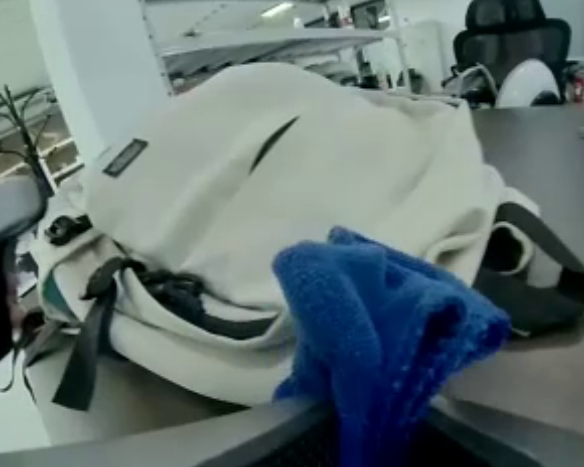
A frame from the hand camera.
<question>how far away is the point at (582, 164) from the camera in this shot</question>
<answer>22.5 cm</answer>
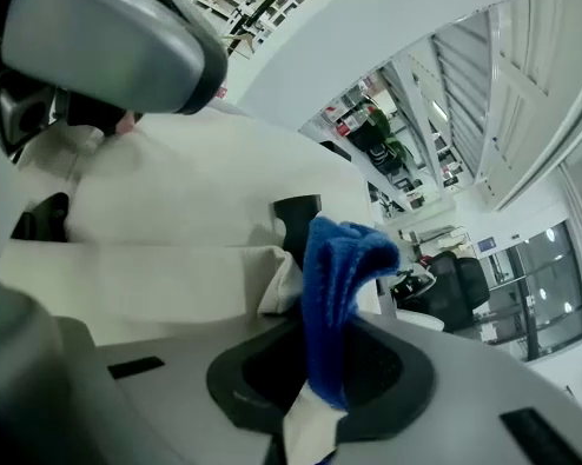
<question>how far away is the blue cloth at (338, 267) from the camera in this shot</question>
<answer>8.4 cm</answer>
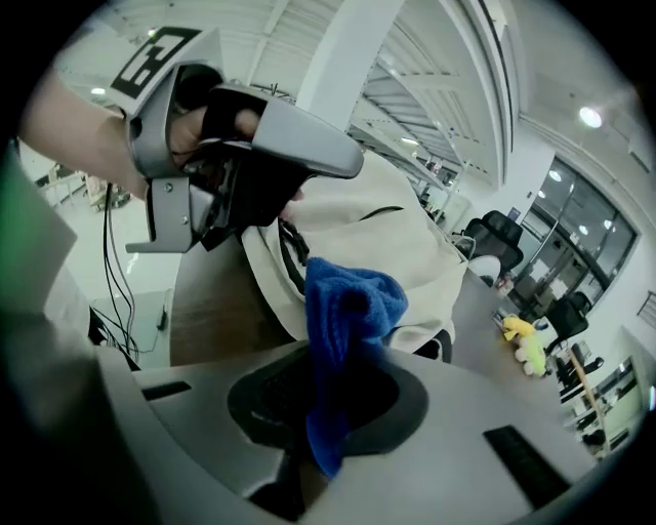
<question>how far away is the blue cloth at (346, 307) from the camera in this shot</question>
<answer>8.7 cm</answer>
